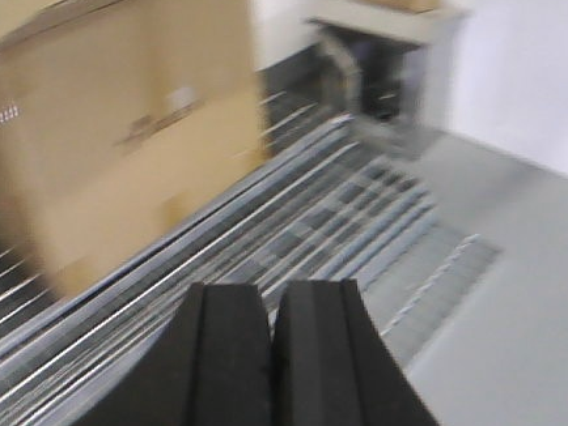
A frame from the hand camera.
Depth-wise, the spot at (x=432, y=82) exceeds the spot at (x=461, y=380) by forty-two centimetres.
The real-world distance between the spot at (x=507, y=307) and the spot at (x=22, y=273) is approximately ninety-six centimetres.
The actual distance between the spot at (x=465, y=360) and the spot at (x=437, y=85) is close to seventy-four centimetres.
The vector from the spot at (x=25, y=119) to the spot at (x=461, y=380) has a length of eighty-nine centimetres.
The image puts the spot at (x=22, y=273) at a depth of one hundred twenty-two centimetres.
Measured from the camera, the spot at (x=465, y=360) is one hundred twenty-seven centimetres away.
